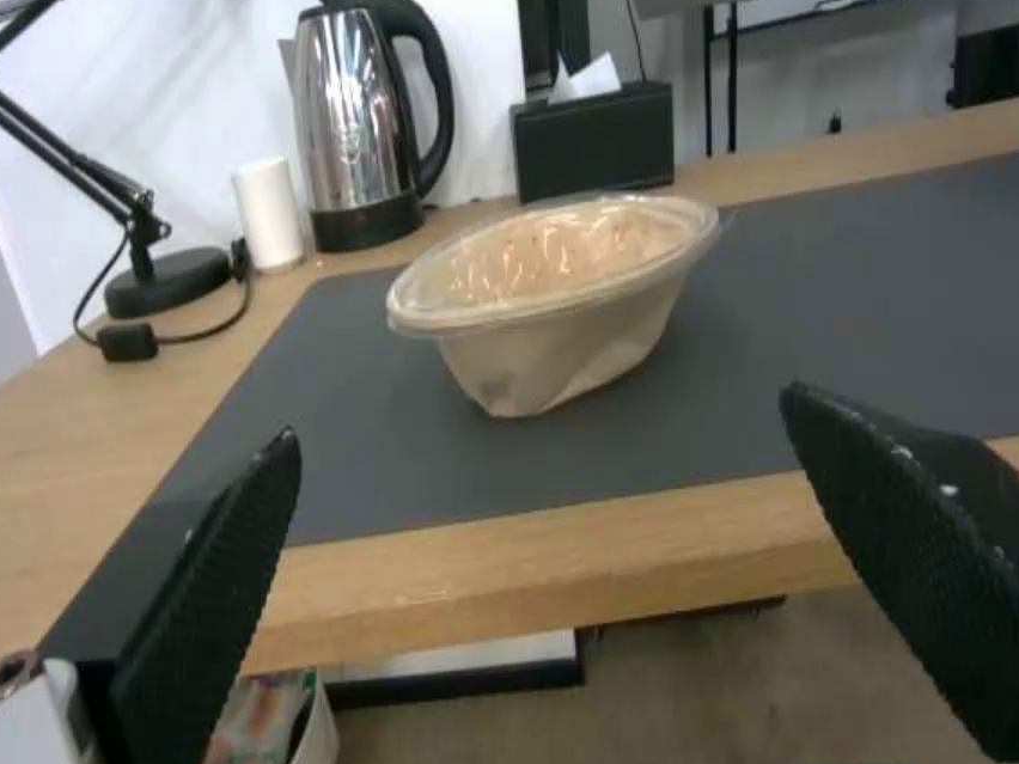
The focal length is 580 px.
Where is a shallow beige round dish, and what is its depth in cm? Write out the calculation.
Position in the image: (543, 303)
Edges: (438, 343), (700, 256)
Apparent span = √((700 − 438)² + (343 − 256)²) = 276 px
Physical span ≈ 14.6 cm
Depth = focal length × physical span / apparent span = 580 × 14.6 / 276 = 30.7 cm
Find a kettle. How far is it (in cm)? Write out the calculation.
Position in the image: (367, 177)
Edges: (297, 126), (452, 99)
Apparent span = √((452 − 297)² + (126 − 99)²) = 157 px
Physical span ≈ 19.7 cm
Depth = focal length × physical span / apparent span = 580 × 19.7 / 157 = 72.8 cm
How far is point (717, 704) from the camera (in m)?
1.064
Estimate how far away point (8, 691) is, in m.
0.062
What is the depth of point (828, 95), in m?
2.732
